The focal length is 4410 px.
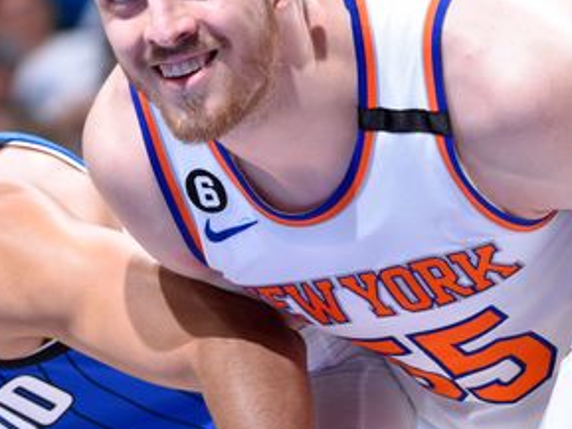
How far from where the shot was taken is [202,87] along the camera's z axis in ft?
22.6

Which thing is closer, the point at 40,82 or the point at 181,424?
the point at 181,424

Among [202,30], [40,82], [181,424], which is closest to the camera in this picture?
[202,30]

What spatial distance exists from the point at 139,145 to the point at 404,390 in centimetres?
100

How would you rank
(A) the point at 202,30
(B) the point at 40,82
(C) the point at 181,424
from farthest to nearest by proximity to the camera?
1. (B) the point at 40,82
2. (C) the point at 181,424
3. (A) the point at 202,30

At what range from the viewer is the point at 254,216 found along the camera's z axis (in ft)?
23.8

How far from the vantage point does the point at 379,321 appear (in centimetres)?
754

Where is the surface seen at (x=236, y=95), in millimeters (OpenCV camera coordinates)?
(-78, -186, 6924)

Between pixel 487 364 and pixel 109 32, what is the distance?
1.13 m

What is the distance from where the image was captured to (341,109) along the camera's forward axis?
7.12 meters

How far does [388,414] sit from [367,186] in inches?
32.9

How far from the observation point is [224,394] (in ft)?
23.6

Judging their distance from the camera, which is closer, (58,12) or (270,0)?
(270,0)

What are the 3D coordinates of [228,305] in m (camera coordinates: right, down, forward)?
(-0.10, 0.15, 7.50)

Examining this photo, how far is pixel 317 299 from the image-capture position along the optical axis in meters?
7.46

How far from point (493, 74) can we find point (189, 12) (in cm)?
50

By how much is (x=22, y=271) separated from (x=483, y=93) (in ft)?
3.31

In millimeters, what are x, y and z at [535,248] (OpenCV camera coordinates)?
(420, 57, 7432)

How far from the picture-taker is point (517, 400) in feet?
25.9

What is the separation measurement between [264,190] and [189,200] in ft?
0.44

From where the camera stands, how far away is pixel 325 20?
7194 millimetres

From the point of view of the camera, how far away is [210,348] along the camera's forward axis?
730cm
